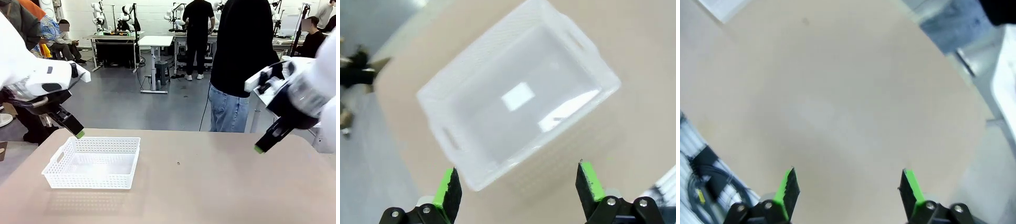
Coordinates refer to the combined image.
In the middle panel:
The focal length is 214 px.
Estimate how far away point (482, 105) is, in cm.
42.4
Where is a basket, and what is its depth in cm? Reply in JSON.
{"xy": [501, 26], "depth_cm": 35.1}
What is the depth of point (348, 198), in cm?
165.3
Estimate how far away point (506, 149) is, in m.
0.404
